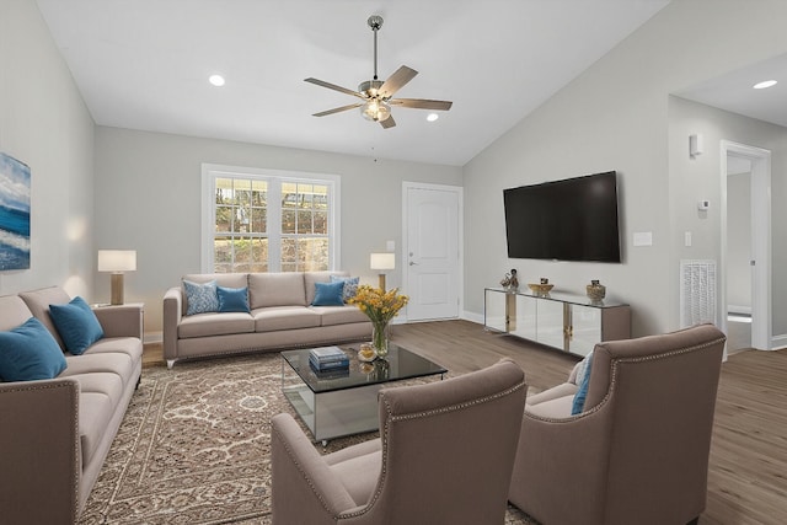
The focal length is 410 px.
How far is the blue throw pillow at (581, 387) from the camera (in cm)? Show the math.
Edge pixels: (588, 353), (579, 414)
Actual size ≈ 23.2 cm
Apparent size = √((588 − 579)² + (414 − 353)²) = 62 px
Depth = focal length × actual size ÷ apparent size = 410 × 23.2 ÷ 62 = 153.4 cm
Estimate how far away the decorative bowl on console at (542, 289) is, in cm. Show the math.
Edge pixels: (528, 286), (554, 286)
Actual size ≈ 31.0 cm
Apparent size = 554 − 528 = 26 px
Depth = focal length × actual size ÷ apparent size = 410 × 31.0 ÷ 26 = 488.8 cm
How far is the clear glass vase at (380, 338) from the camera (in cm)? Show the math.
Edge pixels: (380, 323), (380, 357)
Actual size ≈ 24.8 cm
Apparent size = 357 − 323 = 34 px
Depth = focal length × actual size ÷ apparent size = 410 × 24.8 ÷ 34 = 299.1 cm
